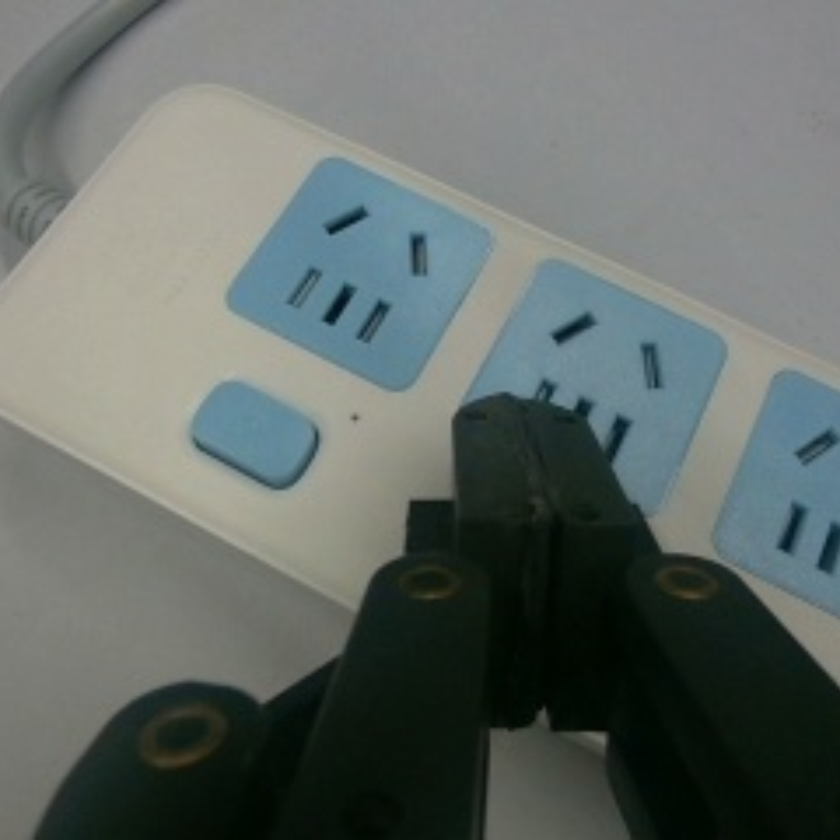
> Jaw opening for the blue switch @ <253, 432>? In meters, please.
0.012
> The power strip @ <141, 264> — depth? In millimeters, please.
123
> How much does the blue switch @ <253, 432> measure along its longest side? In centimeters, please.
1.9
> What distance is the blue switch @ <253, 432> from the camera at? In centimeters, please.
11.3
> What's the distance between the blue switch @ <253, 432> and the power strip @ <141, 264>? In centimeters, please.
3.6
